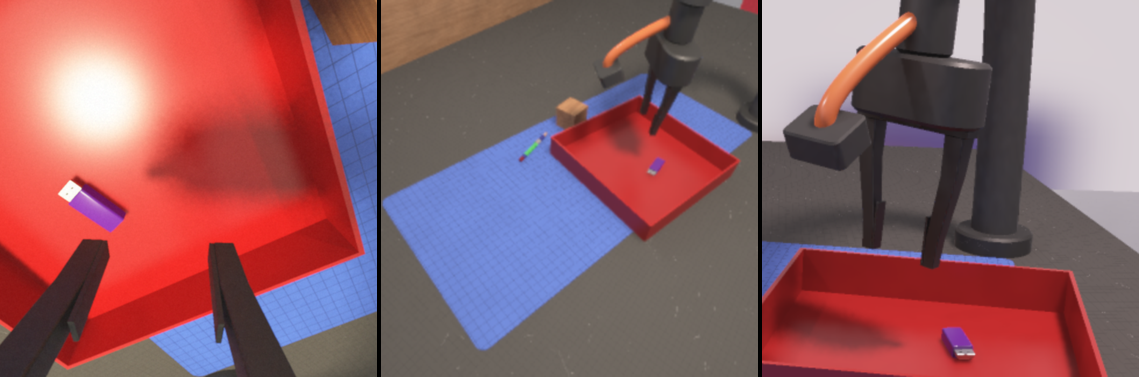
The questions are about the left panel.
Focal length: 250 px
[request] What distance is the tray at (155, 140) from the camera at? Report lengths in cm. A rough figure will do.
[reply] 16 cm.
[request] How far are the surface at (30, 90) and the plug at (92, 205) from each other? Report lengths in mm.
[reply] 78 mm.
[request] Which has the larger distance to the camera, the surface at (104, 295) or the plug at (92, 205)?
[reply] The surface at (104, 295).
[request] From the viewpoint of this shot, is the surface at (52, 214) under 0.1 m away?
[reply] No.
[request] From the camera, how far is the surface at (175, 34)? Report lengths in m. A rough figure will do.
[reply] 0.13 m.
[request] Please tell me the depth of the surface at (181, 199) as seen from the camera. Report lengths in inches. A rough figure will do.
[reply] 7 in.
